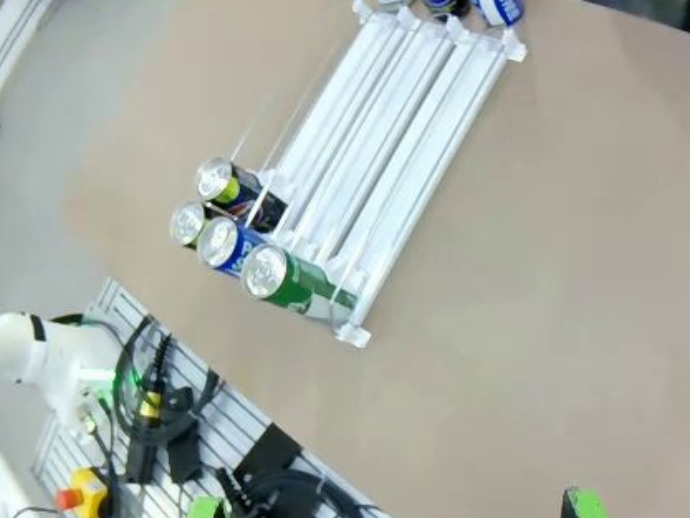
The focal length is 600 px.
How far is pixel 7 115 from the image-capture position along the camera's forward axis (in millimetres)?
3541

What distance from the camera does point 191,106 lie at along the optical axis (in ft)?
2.986

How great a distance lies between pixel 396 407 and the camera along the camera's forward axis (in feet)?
1.944

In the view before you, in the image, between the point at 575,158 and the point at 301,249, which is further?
the point at 301,249

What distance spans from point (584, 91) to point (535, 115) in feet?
0.194

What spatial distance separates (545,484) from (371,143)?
0.420 metres

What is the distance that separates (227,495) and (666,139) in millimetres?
726

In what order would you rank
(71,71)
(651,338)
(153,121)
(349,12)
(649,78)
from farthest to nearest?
(71,71) → (153,121) → (349,12) → (649,78) → (651,338)

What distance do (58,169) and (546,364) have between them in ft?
9.690

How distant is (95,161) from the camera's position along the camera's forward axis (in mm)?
1024

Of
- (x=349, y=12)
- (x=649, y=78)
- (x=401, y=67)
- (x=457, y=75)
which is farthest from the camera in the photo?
(x=349, y=12)

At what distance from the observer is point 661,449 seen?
0.451 metres

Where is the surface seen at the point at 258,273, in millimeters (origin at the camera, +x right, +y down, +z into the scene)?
(-78, 13, 544)

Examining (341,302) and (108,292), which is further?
(108,292)

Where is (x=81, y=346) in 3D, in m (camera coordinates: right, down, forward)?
(-0.463, 0.143, 0.980)

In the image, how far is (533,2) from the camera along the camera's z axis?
64.4 cm

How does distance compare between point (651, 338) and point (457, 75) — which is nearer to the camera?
point (651, 338)

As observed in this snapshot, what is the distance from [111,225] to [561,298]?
28.12 inches

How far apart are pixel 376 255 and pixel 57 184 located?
271.6 centimetres

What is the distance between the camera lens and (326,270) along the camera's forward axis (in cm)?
67.1

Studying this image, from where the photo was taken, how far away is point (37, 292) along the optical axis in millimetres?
2703

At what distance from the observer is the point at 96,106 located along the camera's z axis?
2.844 m

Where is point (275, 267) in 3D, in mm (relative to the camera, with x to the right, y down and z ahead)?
(-62, 7, 537)
